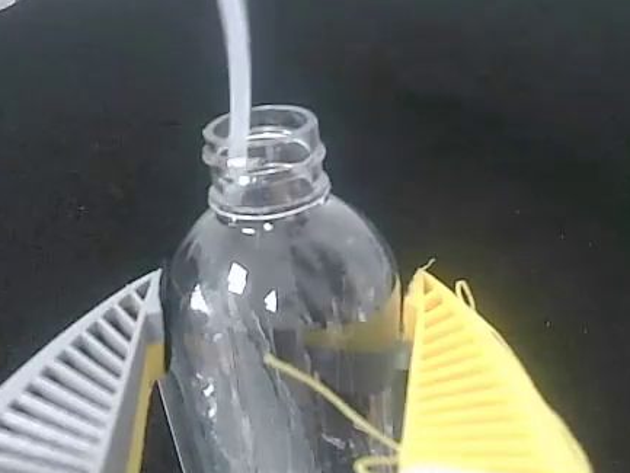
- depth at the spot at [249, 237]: 0.114 metres
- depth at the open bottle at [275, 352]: 0.115 metres
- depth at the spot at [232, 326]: 0.115 metres
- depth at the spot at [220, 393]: 0.120 metres
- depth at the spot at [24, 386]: 0.094 metres
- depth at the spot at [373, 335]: 0.118 metres
